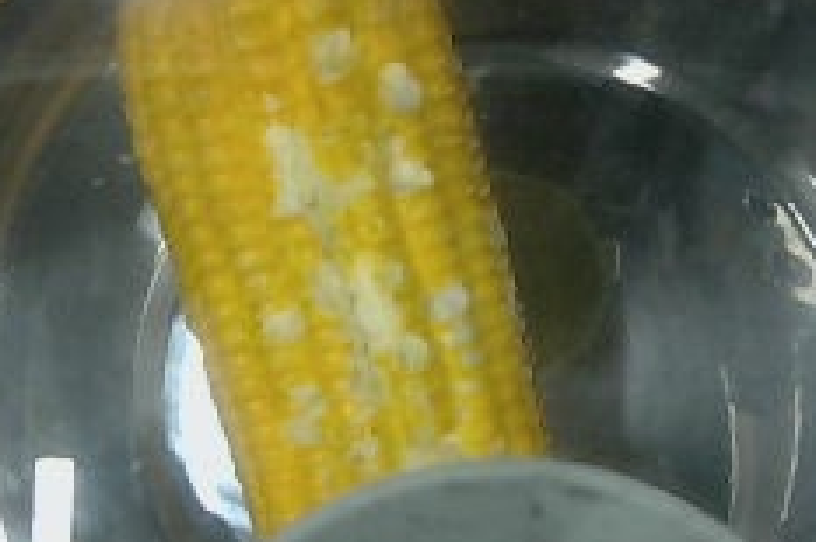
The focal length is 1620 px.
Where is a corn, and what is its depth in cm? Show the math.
Location: (327, 239)
Edges: (170, 258), (481, 163)
Apparent size = √((481 - 170)² + (258 - 163)²) = 325 px
Actual size ≈ 4.9 cm
Depth = focal length · actual size / apparent size = 1620 · 4.9 / 325 = 24.4 cm
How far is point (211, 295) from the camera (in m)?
0.243
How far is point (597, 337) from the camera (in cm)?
29.0
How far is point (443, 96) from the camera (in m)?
0.240
